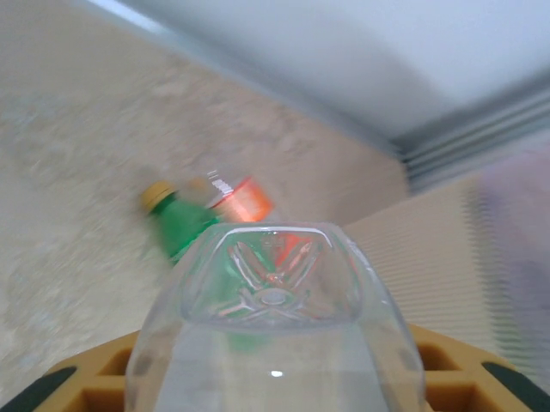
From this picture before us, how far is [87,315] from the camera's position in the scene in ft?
0.863

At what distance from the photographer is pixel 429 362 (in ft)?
0.234

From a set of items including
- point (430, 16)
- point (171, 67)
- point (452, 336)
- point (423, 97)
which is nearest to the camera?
point (452, 336)

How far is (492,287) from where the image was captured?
266 mm

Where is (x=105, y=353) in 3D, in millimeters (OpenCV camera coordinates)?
(-35, 31, 70)

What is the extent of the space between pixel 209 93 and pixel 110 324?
0.283 meters

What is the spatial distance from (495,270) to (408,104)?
0.485 meters

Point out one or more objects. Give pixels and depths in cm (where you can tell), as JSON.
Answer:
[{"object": "orange-labelled bottle", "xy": [245, 199], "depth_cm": 32.7}, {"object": "ribbed bin", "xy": [430, 257], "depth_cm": 31.7}, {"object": "clear bottle", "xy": [275, 326]}, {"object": "green bottle", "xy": [185, 227], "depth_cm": 29.4}]

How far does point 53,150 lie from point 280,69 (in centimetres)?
39.7

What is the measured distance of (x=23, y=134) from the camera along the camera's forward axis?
27.4 cm

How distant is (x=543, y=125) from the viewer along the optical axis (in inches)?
22.99

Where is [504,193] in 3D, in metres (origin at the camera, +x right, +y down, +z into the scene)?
(0.197, -0.009, 0.280)

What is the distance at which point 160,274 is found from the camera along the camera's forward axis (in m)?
0.311

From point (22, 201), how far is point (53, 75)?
0.124 m

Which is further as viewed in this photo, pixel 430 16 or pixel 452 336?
pixel 430 16

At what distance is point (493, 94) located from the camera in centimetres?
64.8

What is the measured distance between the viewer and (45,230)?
26.3cm

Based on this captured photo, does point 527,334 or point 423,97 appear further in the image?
point 423,97
